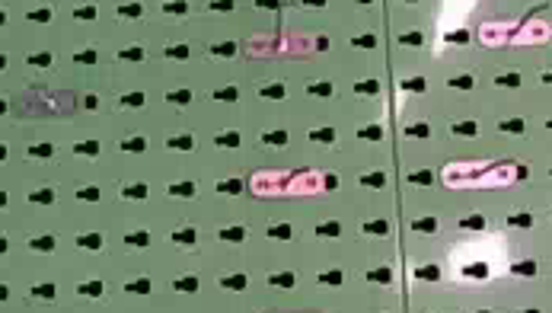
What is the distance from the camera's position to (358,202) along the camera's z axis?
0.73 metres

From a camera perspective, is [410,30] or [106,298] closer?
[106,298]

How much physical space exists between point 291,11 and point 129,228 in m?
0.29

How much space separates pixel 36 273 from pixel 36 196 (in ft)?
0.29

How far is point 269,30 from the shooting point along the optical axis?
2.515 feet

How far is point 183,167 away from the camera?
730mm

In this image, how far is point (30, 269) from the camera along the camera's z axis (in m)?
0.70

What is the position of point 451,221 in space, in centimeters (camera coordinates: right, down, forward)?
(18.2, 7.0, 72.6)

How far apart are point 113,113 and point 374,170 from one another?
28.4cm

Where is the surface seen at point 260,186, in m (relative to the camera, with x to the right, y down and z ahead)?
(-0.018, 0.033, 0.730)

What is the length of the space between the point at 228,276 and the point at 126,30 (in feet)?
0.94

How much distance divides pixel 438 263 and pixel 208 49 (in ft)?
1.09

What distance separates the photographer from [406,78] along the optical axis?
757 millimetres

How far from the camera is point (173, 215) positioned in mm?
719

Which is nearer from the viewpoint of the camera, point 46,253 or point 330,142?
point 46,253

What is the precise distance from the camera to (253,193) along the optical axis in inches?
28.44

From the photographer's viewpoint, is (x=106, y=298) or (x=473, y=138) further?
(x=473, y=138)

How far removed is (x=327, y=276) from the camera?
28.83 inches

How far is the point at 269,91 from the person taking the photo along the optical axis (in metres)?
0.78

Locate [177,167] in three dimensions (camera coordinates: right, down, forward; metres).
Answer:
(-0.105, 0.013, 0.730)

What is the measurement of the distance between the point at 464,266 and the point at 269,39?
1.037 ft
